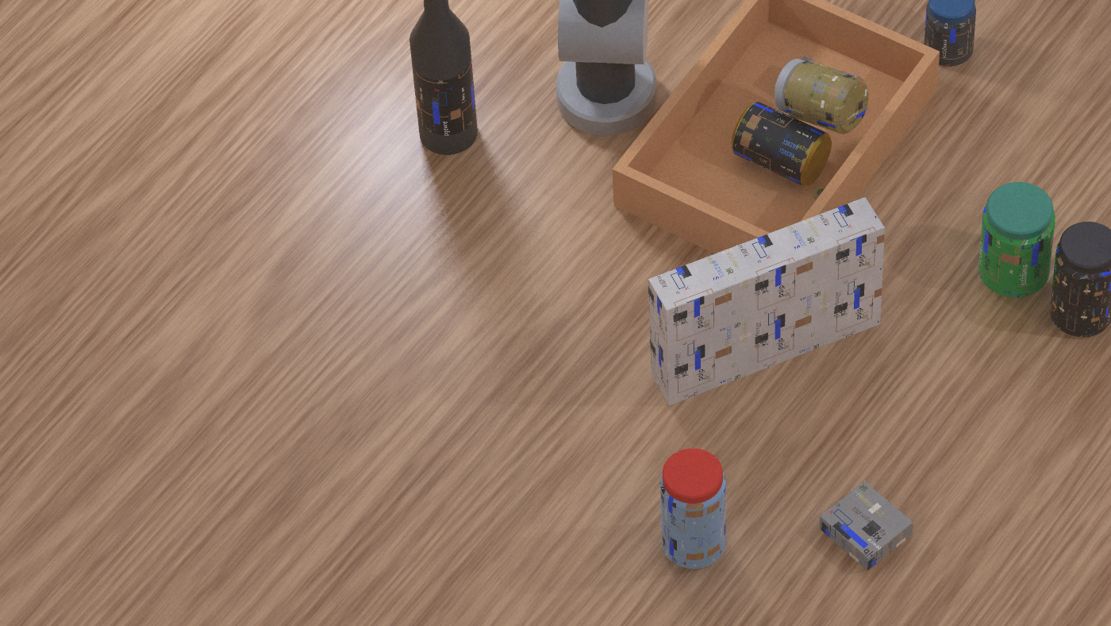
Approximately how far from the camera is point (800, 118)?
4.885 meters

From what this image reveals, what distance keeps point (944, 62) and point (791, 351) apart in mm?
511

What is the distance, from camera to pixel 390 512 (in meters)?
4.645

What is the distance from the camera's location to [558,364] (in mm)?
4767

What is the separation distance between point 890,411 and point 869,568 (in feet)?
0.759

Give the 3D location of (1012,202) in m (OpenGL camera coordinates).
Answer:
(0.563, 0.136, -4.723)

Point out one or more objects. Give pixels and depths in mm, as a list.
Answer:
- can (781, 144): 4872 mm

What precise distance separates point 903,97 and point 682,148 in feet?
0.959

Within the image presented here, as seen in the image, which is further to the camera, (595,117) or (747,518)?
(595,117)

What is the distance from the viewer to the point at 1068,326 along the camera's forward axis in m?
4.744

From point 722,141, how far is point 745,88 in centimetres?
9.4

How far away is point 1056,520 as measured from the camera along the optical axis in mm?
4600

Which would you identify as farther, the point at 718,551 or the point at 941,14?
the point at 941,14

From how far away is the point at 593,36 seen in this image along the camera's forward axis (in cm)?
485.6

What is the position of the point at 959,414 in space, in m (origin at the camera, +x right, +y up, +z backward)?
(0.494, -0.124, -4.698)

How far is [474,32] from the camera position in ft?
16.719

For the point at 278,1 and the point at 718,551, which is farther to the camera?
the point at 278,1

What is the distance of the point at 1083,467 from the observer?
464.4 cm
